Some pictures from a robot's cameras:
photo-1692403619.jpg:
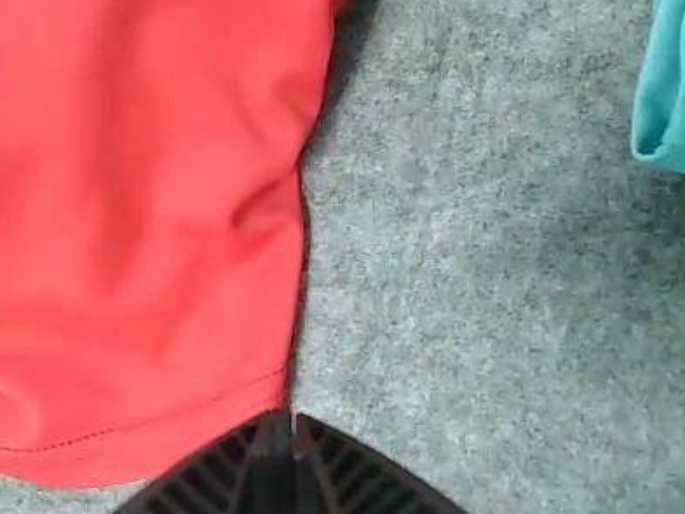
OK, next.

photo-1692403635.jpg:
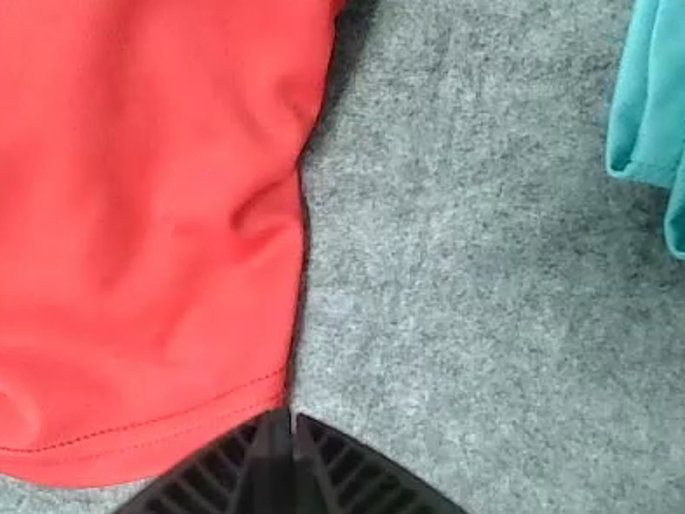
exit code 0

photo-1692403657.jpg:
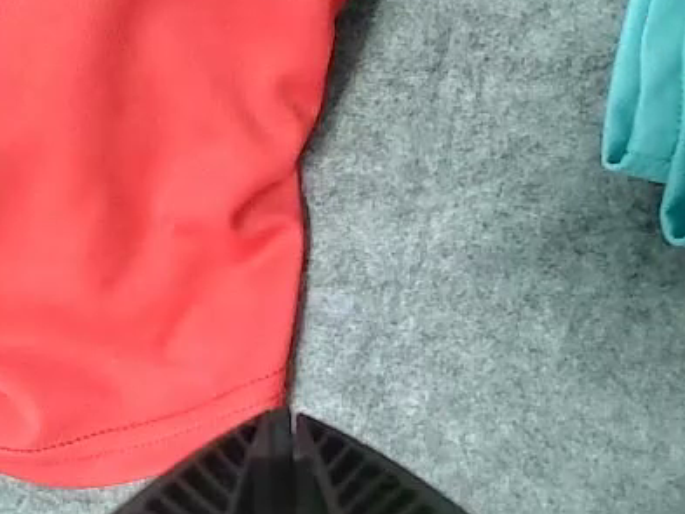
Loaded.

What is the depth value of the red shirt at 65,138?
0.205 m
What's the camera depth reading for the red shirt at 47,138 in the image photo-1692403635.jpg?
0.204 m
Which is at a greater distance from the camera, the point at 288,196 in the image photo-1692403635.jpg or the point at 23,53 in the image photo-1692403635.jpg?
the point at 288,196 in the image photo-1692403635.jpg
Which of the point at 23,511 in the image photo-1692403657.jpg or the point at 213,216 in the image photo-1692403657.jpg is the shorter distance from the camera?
the point at 213,216 in the image photo-1692403657.jpg
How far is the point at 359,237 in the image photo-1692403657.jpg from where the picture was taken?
0.236 m
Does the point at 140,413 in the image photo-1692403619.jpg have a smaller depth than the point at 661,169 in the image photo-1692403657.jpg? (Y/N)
N
